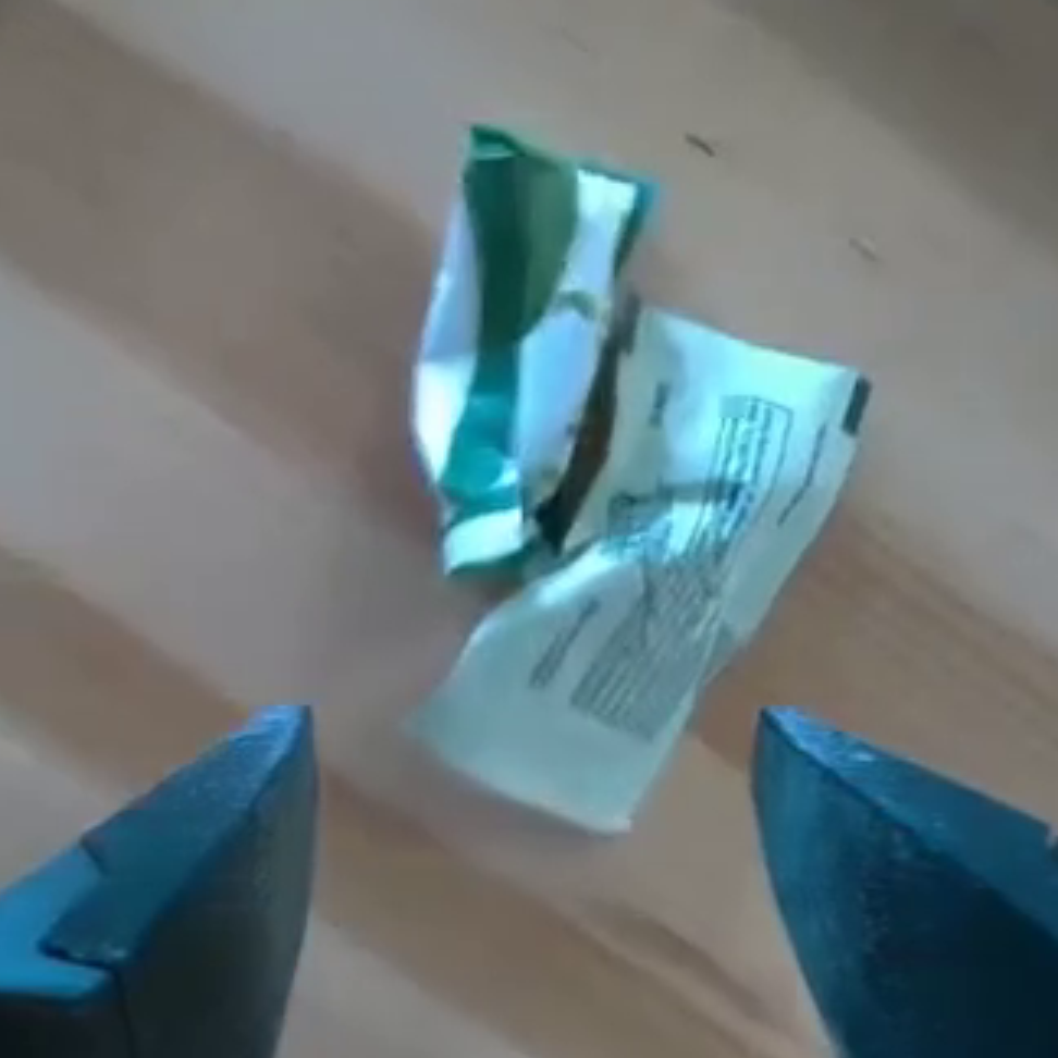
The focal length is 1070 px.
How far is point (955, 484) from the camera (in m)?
0.130
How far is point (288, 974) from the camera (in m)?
0.094
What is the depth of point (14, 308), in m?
0.121
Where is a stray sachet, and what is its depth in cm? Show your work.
Position in the image: (543, 230)
Edges: (441, 550), (564, 157)
Apparent size = √((564 − 441)² + (550 − 157)²) = 412 px
Physical size ≈ 4.4 cm
Distance from the camera = focal length × physical size ÷ apparent size = 1070 × 4.4 ÷ 412 = 11.4 cm
